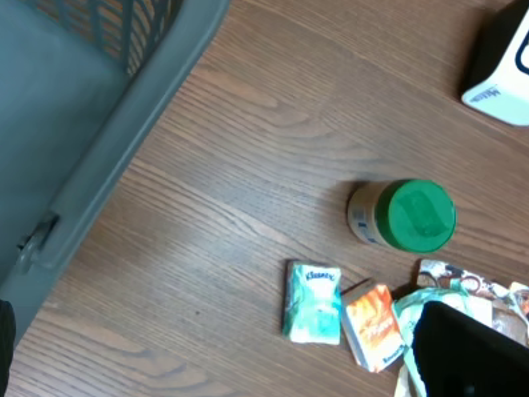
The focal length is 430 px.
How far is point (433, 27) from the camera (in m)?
0.492
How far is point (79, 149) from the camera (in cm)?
40.1
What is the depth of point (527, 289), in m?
0.449
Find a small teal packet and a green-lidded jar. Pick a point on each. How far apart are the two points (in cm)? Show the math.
Small teal packet: at (312, 296), depth ≈ 41.5 cm
Green-lidded jar: at (401, 211), depth ≈ 37.7 cm
Difference across the image ≈ 11.0 cm
Depth difference = 41.5 - 37.7 = 3.8 cm
Total distance = √(difference across the image² + depth difference²) = √(11.0² + 3.8²) = 11.6 cm
